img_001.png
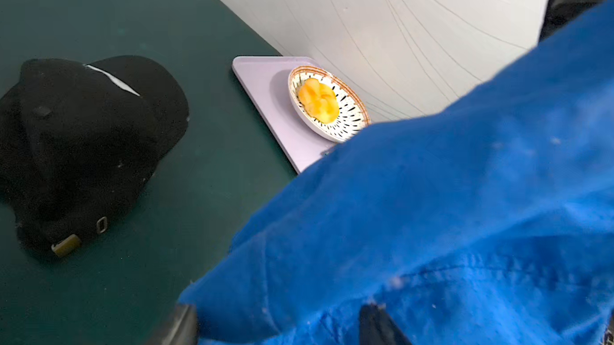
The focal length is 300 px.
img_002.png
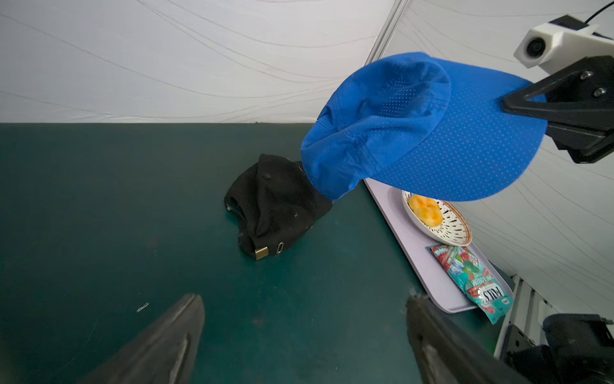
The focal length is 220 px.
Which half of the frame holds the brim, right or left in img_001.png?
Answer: left
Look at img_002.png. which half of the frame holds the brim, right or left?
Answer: right
